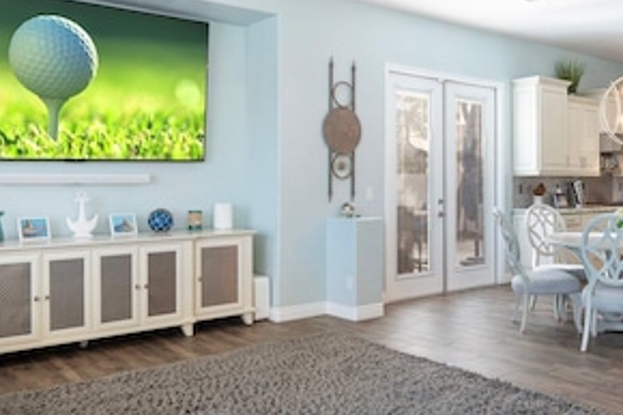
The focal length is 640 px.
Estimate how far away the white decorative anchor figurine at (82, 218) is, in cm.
467.6
